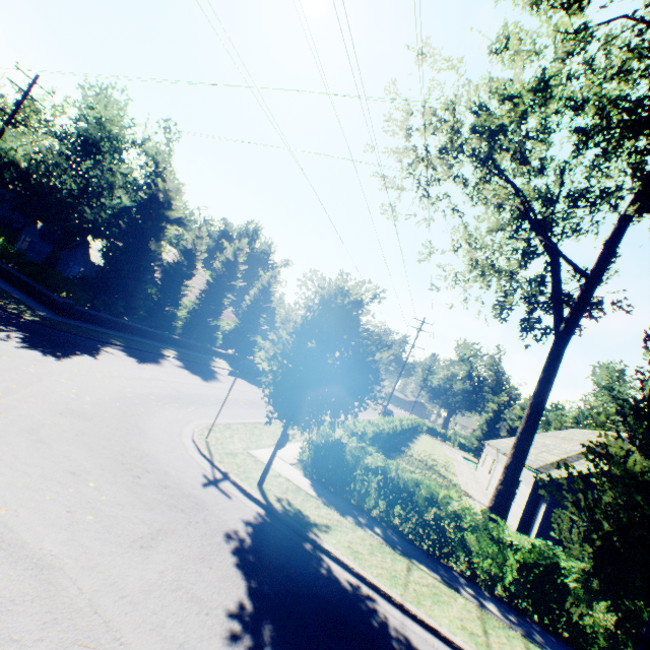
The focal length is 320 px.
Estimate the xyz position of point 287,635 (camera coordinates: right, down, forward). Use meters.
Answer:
(-0.54, 4.53, 4.75)

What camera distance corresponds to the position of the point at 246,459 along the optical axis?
1005 centimetres

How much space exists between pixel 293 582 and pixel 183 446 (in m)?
4.88

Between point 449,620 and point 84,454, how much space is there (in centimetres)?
828

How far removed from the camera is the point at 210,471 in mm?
8445

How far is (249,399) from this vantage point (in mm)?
19156

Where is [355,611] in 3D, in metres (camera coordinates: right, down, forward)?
(0.56, 5.19, 5.88)

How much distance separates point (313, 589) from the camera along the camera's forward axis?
594 cm

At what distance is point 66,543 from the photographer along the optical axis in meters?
4.55

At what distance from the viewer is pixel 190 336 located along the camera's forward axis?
30422 mm

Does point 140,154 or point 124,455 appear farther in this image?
point 140,154

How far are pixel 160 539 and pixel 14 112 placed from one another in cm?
2632

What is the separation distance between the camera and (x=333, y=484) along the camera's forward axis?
35.2ft

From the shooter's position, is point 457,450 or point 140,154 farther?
point 457,450

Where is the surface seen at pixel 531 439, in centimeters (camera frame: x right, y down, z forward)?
(760, 420, 1195)

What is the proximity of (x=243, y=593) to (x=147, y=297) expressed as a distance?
20.9m

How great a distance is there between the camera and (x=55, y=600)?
3.77 meters

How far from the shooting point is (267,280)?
116 feet

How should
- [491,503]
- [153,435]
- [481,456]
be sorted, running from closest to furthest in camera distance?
[153,435] < [491,503] < [481,456]

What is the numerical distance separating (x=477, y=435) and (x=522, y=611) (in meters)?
53.8

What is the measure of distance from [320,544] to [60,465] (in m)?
5.51

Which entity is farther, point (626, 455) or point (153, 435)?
point (153, 435)

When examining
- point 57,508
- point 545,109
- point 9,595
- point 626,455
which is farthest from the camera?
point 545,109
